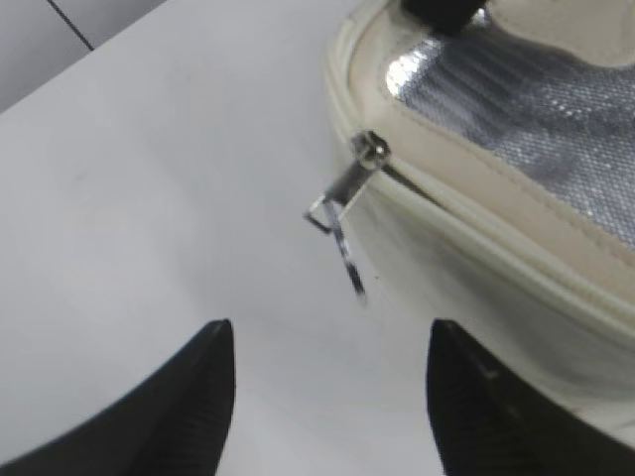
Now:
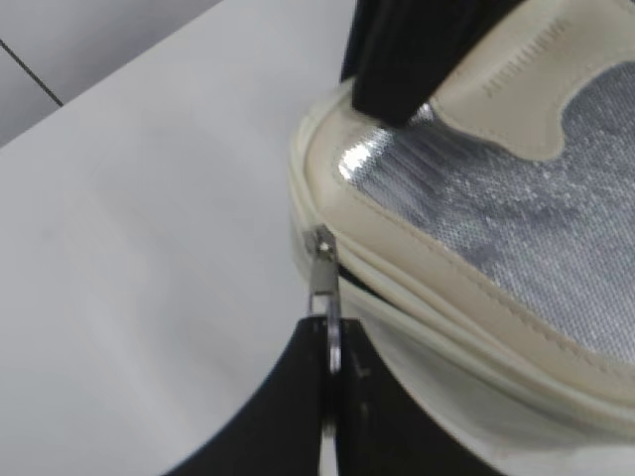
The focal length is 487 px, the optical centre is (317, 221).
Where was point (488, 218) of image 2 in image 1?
[556, 131]
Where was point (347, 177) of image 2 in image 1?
[394, 91]
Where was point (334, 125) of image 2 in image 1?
[381, 31]
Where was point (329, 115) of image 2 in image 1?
[375, 19]
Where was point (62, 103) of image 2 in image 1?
[92, 48]
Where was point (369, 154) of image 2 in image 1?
[418, 66]
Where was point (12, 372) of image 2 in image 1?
[46, 312]
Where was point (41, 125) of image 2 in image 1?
[74, 70]
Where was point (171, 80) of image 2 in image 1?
[203, 23]
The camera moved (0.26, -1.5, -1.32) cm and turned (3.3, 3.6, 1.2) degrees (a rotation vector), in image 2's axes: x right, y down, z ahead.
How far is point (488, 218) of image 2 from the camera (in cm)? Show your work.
In image 1: (556, 131)
Lens distortion: small
With the camera's turn undone = (556, 131) rotated by (-3.3, -3.6, -1.2) degrees = (516, 157)
Disparity in y = 157 - 218 = -61 px
Pixels from centre = 157 - 221 = -64 px
Depth = (focal length × move down - pixels from centre × move ahead) / disparity = (487 × (-1.5) - (-64) × (-1.32)) / (-61) = (-730.5 - 84.48) / (-61) = -814.98 / (-61) = 13.4 cm
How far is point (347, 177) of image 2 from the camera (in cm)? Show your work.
In image 1: (394, 91)
Lens distortion: small
With the camera's turn undone = (394, 91) rotated by (-3.3, -3.6, -1.2) degrees = (360, 120)
Disparity in y = 120 - 177 = -57 px
Pixels from centre = 120 - 221 = -101 px
Depth = (focal length × move down - pixels from centre × move ahead) / disparity = (487 × (-1.5) - (-101) × (-1.32)) / (-57) = (-730.5 - 133.32) / (-57) = -863.82 / (-57) = 15.2 cm
